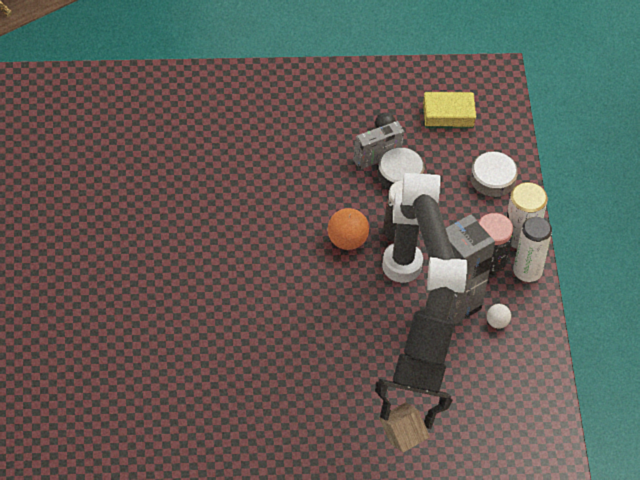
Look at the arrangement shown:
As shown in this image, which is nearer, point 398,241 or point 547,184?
point 398,241

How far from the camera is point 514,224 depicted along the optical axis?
174.12 inches

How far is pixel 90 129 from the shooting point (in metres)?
4.578

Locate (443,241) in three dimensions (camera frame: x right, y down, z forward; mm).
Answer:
(201, 2, 4006)

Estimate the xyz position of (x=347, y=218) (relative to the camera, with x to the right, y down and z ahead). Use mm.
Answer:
(49, -38, 4407)

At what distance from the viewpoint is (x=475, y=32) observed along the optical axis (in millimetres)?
5781

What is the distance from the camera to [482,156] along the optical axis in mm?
4554

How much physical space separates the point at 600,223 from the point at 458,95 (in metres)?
0.940

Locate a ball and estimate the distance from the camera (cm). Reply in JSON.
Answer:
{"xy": [498, 316], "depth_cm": 433.9}

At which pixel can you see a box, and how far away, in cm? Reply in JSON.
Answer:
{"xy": [377, 144], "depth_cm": 452.4}

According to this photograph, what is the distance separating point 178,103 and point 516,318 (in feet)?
2.531

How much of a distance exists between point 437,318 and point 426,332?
0.099ft

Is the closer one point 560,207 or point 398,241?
point 398,241

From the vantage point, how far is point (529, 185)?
4410mm

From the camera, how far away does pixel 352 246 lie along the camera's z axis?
4.417m

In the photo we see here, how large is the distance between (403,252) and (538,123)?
1.345 metres

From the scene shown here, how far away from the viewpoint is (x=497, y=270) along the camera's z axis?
4433mm

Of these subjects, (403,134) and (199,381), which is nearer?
(199,381)

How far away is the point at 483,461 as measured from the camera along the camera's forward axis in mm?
4205
